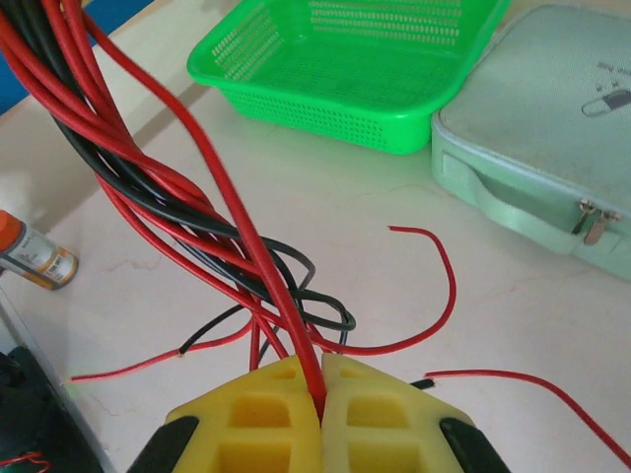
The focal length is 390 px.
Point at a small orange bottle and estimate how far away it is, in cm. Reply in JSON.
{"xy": [31, 251], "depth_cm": 44.5}
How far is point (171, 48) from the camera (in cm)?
64.8
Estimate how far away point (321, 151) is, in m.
0.51
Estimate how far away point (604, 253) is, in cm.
31.7
